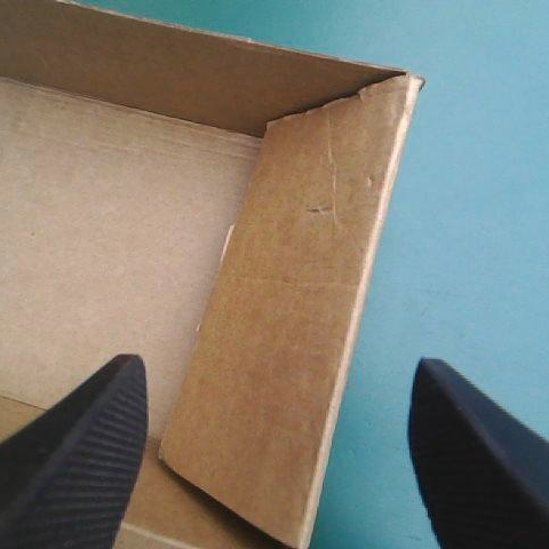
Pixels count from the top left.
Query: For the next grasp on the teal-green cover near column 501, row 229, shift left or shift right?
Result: right
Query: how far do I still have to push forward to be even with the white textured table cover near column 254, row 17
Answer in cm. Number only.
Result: not visible
